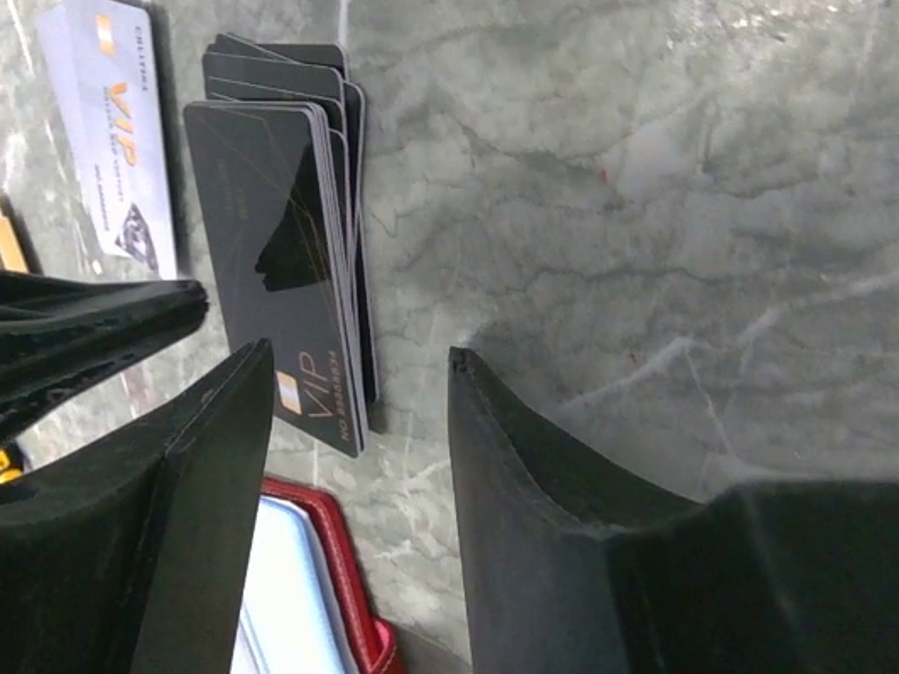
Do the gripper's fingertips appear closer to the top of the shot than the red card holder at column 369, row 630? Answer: yes
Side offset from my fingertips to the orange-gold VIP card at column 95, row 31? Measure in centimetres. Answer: 8.2 centimetres left
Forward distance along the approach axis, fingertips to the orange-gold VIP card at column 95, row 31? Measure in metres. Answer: about 0.114 metres
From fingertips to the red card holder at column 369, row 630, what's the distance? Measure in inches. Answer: about 4.3 inches
